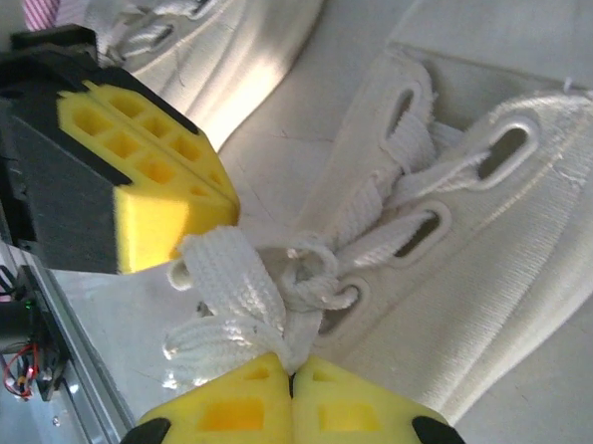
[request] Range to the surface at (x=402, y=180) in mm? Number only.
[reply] 122
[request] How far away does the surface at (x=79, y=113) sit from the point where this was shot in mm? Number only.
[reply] 119
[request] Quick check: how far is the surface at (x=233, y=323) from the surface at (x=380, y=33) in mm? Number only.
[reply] 171
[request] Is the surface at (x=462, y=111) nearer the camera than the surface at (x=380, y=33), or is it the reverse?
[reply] surface at (x=462, y=111)
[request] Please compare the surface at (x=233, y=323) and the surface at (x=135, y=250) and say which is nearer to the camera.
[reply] surface at (x=233, y=323)
